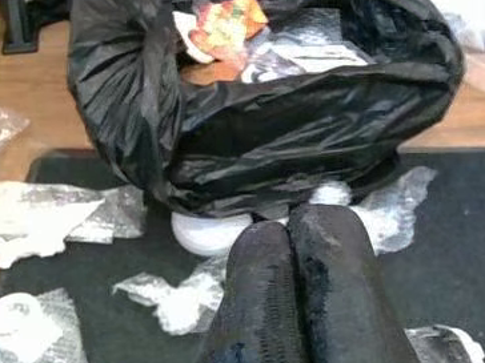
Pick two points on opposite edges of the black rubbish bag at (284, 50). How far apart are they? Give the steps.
True size ≈ 48.1 cm
Edges: (69, 86), (443, 24)
Size in pixels = √((443 − 69)² + (86 − 24)²) = 379 px
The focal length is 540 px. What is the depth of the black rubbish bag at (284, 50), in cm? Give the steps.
Distance = focal length × true size / size in pixels = 540 × 48.1 / 379 = 68.5 cm
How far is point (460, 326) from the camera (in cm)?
64.1
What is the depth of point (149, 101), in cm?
57.9
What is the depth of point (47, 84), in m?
0.92
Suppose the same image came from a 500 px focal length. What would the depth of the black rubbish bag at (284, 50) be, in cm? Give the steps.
Distance = focal length × true size / size in pixels = 500 × 48.1 / 379 = 63.5 cm
